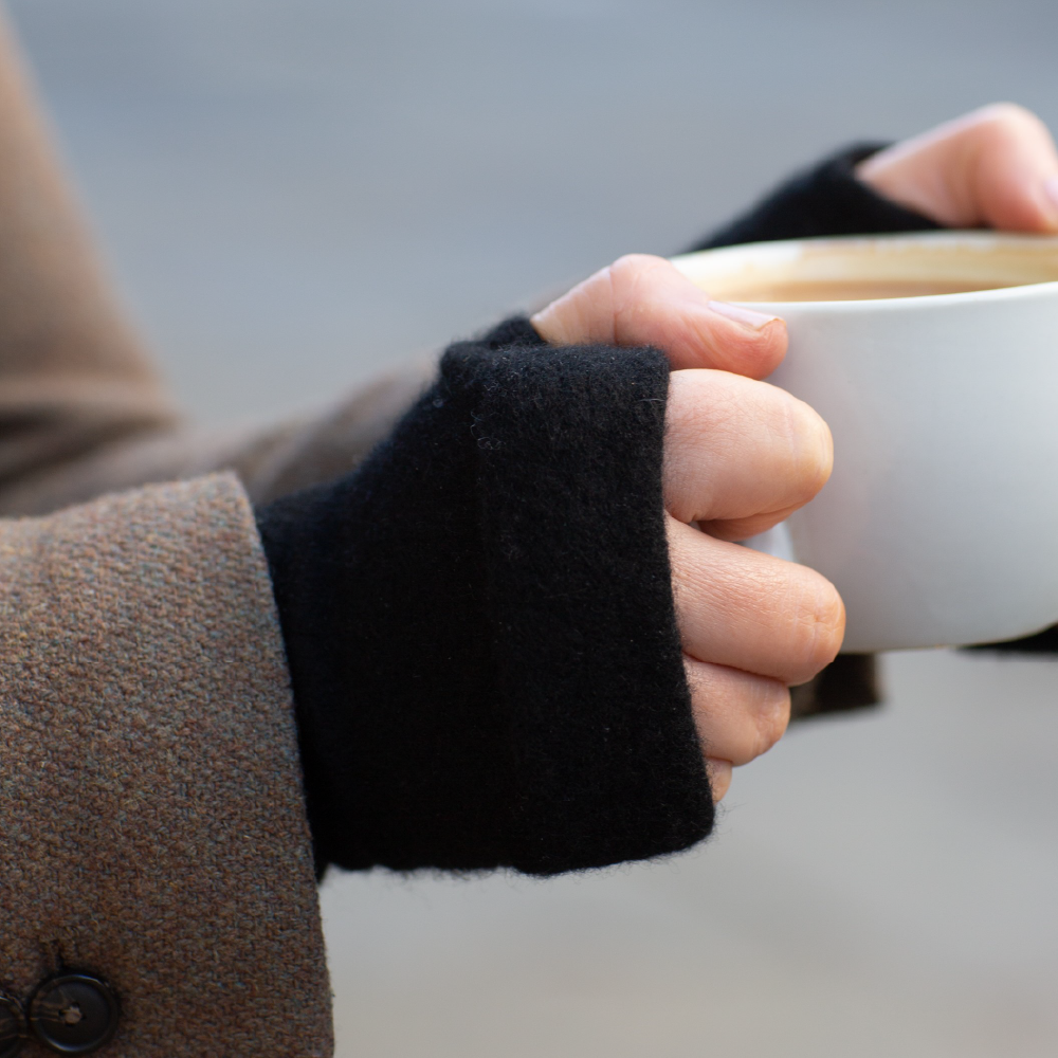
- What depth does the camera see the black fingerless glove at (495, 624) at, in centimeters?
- 26.6 cm
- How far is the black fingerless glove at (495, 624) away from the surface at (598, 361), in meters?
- 0.050 m
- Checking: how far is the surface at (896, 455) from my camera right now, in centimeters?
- 27.0 cm
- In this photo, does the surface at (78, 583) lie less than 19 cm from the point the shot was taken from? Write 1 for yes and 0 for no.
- 0
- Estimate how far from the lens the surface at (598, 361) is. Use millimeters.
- 267 mm
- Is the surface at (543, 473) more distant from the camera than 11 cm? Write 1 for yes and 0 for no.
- 1
